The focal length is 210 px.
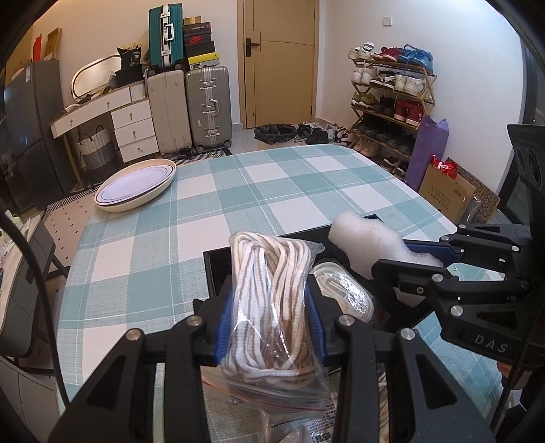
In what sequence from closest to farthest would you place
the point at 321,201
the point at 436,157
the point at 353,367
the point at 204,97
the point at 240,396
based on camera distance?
the point at 353,367 → the point at 240,396 → the point at 321,201 → the point at 436,157 → the point at 204,97

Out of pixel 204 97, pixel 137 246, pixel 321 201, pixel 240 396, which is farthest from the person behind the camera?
pixel 204 97

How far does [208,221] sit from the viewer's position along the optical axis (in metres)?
0.307

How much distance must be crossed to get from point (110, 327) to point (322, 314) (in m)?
0.235

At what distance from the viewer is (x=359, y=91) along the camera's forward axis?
56.30 inches

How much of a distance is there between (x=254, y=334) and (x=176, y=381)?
5.0 centimetres

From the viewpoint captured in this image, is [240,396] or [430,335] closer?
[240,396]

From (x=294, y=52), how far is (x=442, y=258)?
2.506 meters

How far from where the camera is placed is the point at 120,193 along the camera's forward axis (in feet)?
1.169

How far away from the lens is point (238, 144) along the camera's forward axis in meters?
1.760

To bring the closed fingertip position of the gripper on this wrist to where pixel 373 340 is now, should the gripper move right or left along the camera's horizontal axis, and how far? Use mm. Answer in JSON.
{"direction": "right", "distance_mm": 38}

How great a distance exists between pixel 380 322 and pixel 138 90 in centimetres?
188.7

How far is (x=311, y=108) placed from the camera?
88.93 inches

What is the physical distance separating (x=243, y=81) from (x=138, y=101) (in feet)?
3.626

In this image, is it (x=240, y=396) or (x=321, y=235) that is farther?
(x=321, y=235)

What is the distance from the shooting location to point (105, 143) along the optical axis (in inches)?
49.97

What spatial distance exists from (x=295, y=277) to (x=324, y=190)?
0.289 metres

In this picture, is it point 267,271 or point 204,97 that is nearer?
point 267,271

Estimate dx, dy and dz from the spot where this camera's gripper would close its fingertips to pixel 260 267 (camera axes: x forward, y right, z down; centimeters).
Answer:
(-1.2, -0.6, -1.1)

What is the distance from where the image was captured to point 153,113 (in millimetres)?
1277

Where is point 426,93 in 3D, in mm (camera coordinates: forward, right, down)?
(861, 1002, -859)

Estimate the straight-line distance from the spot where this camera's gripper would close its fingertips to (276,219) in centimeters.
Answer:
18.7

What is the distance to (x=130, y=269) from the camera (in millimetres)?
231

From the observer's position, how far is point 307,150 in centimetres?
53.0

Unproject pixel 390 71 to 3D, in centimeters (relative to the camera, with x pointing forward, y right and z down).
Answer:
(100.5, 84.9, -111.0)

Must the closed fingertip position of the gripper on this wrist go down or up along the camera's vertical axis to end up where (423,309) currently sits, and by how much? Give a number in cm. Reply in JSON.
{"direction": "down", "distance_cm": 2.8}

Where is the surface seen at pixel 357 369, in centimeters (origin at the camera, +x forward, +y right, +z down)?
(5.1, 2.7, 4.5)
